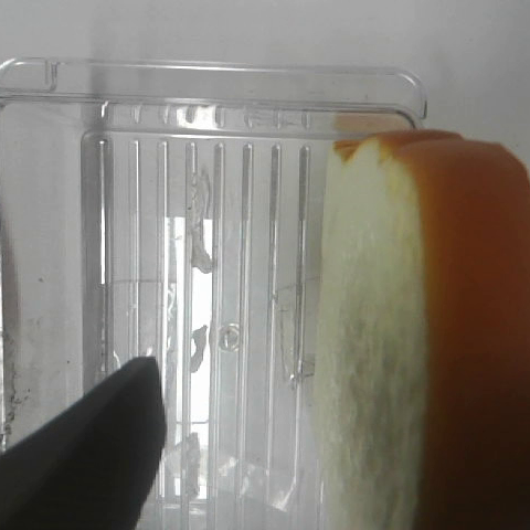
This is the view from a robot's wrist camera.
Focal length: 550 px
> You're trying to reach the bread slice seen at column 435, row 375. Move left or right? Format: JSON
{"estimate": "right"}
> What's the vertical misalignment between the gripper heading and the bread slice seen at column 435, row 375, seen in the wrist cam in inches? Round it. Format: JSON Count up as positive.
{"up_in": 1}
